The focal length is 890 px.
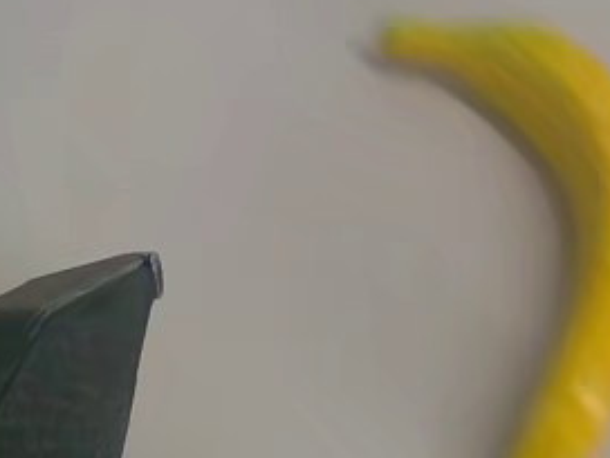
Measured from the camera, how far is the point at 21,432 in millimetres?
70

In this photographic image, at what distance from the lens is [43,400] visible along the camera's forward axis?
2.92 inches

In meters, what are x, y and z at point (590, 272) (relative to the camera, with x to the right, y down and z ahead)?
(0.078, 0.012, 0.237)

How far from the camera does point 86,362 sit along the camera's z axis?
8.3cm

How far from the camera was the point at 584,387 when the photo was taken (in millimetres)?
215

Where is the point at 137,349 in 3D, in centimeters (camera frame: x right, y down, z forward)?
(-1.8, 1.3, 10.0)

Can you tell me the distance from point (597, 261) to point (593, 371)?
33 millimetres

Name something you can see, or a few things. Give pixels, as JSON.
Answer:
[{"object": "beige table", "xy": [263, 117]}]

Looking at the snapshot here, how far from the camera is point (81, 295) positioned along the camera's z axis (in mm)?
84

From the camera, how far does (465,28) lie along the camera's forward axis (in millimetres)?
314

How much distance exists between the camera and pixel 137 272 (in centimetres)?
10.0

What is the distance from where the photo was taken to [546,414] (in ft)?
0.707
